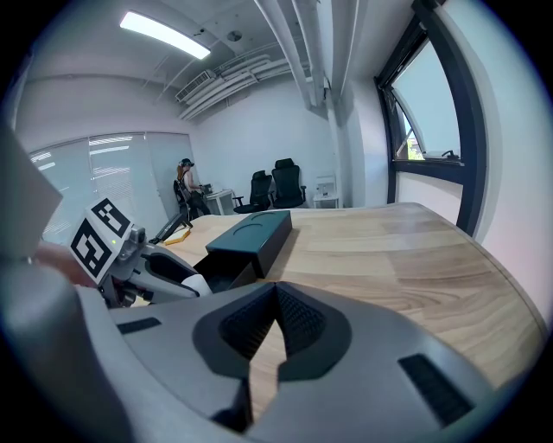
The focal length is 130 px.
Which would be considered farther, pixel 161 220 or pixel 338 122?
pixel 161 220

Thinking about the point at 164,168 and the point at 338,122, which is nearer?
the point at 338,122

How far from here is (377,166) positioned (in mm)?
1074

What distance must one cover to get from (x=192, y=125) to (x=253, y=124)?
1.753 m

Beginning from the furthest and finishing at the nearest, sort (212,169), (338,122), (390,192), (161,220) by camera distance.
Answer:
(212,169) → (161,220) → (338,122) → (390,192)

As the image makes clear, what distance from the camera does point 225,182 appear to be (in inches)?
114.54

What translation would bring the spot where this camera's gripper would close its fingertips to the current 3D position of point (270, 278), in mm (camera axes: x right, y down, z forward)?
(-5, 69, 152)

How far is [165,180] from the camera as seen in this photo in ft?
7.160

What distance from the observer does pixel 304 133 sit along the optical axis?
2092 mm

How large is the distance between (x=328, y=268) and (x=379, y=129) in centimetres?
149.1

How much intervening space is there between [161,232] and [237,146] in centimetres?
250.9

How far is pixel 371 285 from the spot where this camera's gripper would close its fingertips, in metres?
0.198

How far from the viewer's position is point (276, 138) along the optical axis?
88.76 inches

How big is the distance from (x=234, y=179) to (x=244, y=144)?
30.88 inches

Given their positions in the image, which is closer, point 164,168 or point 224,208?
point 164,168

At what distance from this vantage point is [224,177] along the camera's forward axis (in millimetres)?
2869

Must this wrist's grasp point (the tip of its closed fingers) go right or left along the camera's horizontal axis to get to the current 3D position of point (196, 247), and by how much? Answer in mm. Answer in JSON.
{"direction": "left", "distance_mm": 307}

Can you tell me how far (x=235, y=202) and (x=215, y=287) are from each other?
2.898 m

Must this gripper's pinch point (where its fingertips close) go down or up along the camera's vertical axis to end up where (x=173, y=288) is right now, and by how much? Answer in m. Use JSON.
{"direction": "down", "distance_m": 0.041}

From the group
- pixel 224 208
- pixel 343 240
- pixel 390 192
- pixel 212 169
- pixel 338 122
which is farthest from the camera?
pixel 224 208

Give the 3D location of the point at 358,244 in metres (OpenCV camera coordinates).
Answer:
(0.208, 0.064, 0.300)

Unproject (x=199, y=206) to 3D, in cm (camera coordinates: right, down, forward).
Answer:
(-153.2, -26.1, 236.6)

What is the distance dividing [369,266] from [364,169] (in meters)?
1.324

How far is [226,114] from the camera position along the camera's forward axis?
2.305m

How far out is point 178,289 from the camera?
5.67 inches

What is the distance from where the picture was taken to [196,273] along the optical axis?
207 mm

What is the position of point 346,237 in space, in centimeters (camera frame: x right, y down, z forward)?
(19.6, 5.1, 34.3)
